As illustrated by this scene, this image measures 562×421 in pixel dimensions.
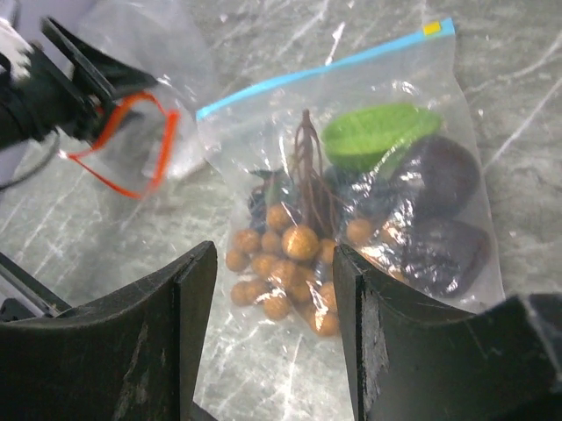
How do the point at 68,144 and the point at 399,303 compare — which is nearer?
the point at 399,303

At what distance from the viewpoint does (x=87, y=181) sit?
1.630 ft

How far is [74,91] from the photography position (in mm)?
354

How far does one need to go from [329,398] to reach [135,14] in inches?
24.20

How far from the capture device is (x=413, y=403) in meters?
0.067

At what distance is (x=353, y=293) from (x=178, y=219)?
1.101 ft

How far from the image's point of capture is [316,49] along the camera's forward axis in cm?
38.7

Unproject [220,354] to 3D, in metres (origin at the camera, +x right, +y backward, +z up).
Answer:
(-0.066, -0.339, -0.145)

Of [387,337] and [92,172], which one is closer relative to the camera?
[387,337]

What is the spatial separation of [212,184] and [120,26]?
371 millimetres

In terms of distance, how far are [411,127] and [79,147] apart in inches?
19.27

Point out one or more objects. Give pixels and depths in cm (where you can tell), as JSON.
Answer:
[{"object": "bag", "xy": [413, 97]}, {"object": "tan grapes", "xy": [290, 264], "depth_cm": 26.2}]

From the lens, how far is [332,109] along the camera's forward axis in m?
0.358

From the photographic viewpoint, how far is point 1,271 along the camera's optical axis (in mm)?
528

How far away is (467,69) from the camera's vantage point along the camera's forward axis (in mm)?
311

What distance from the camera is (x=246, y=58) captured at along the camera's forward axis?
0.428 metres

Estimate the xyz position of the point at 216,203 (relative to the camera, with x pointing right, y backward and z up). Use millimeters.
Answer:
(-80, -389, 5)

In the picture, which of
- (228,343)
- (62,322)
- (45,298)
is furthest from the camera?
(45,298)
